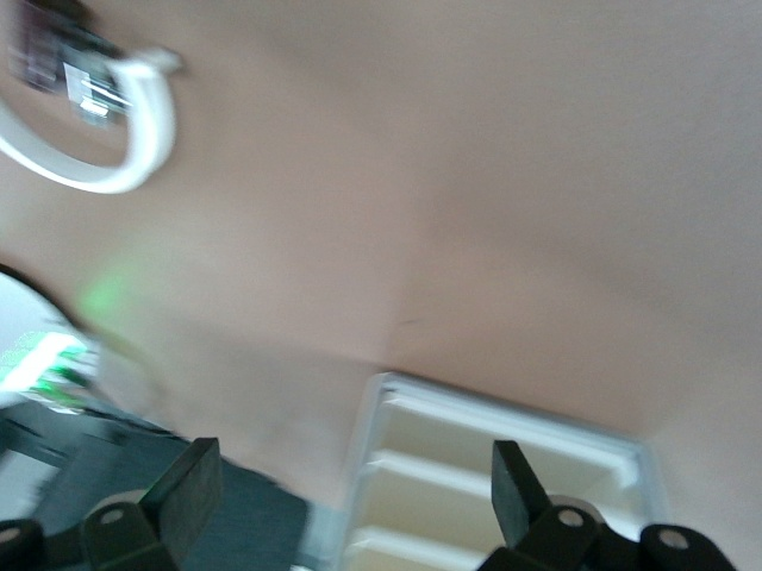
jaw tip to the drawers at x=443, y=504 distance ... 0.28 meters
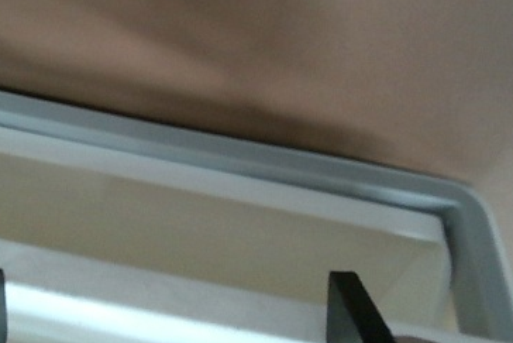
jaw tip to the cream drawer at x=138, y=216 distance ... 0.07 meters
